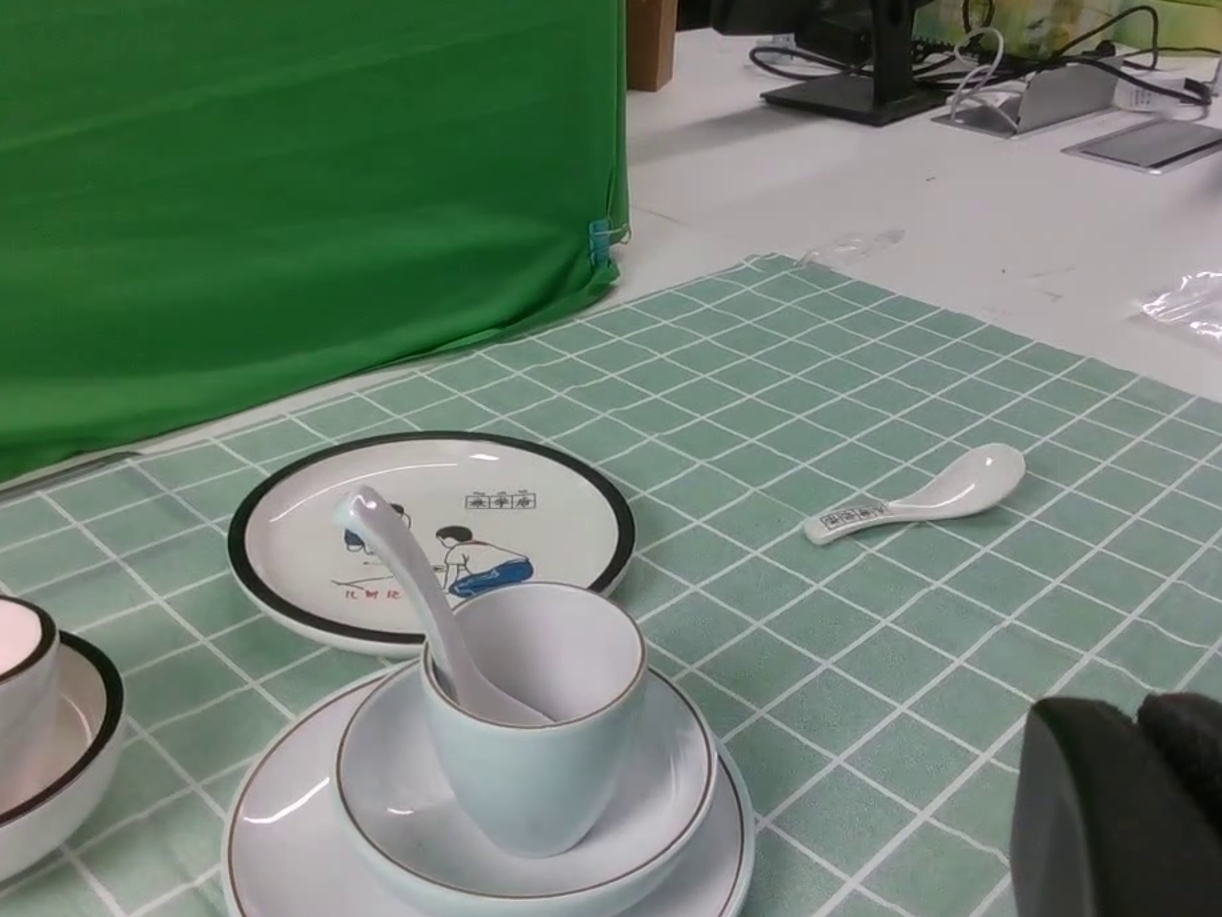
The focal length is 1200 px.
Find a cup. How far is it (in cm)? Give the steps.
Position in the image: (557, 648)
Edges: (533, 583), (533, 856)
Span in pixels = 856 - 583 = 273 px
Physical span ≈ 9.3 cm
Distance from the camera = focal length * physical span / span in pixels = 1200 * 9.3 / 273 = 40.9 cm
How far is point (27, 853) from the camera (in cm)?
37.9
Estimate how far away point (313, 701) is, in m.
0.50
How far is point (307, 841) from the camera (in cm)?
41.4
